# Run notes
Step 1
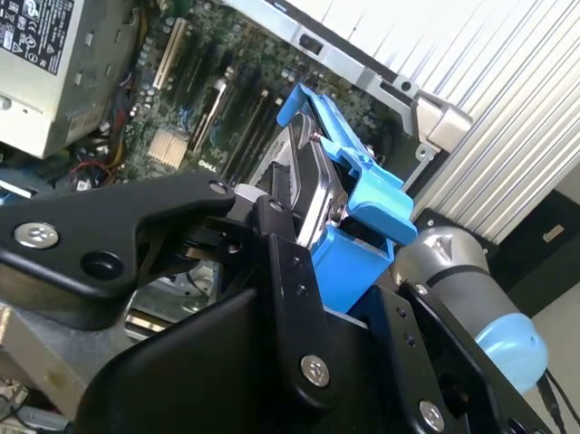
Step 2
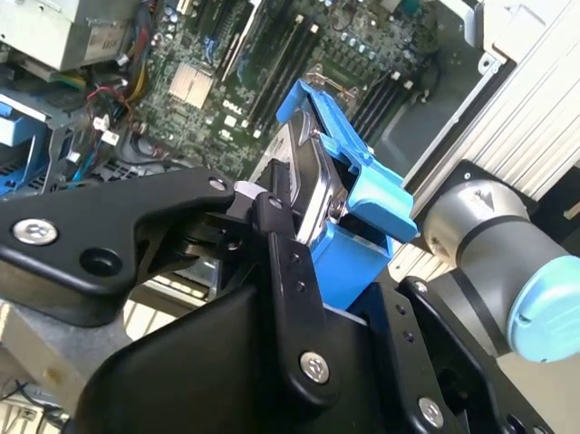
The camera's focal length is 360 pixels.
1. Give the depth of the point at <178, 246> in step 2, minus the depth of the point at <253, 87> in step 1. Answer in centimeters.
-34.0 centimeters
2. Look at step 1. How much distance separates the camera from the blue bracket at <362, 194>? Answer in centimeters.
11.8 centimeters
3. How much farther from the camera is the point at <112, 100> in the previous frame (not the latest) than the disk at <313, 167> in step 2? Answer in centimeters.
29.8 centimeters
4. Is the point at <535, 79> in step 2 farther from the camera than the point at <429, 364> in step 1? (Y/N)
Y
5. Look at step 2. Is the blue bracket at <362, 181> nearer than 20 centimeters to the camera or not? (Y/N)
Y
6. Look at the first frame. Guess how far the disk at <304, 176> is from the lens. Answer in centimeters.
13.9 centimeters
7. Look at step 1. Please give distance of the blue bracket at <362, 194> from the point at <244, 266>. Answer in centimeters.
4.5 centimeters
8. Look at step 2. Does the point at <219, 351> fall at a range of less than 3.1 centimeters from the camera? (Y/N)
N
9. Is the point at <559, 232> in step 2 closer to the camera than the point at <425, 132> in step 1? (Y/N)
N
